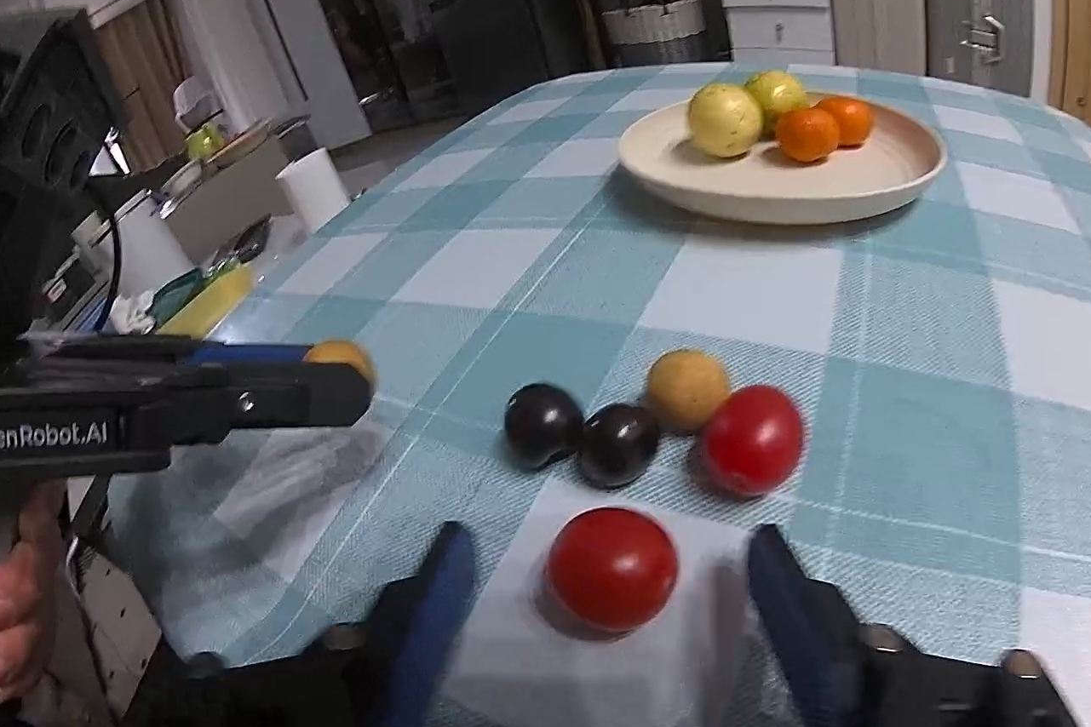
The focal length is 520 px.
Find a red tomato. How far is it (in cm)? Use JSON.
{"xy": [610, 563], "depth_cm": 11.4}
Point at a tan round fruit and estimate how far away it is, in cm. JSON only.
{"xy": [686, 383], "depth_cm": 15.3}
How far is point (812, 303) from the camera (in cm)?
19.7
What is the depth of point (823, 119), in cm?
25.1
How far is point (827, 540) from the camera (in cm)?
13.2
